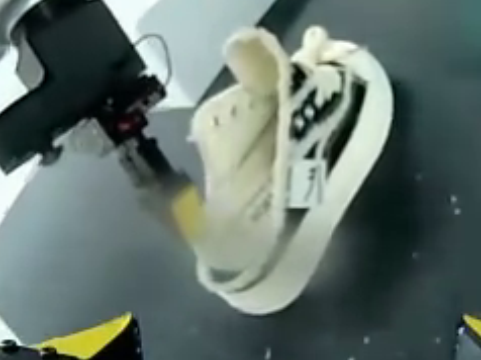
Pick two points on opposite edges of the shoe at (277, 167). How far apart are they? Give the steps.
Real size ≈ 13.6 cm
Edges: (192, 128), (350, 201)
Apparent size = √((350 - 192)² + (201 - 128)²) = 174 px
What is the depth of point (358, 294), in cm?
28.4
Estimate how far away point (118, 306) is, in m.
0.379
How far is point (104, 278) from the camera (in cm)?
41.6
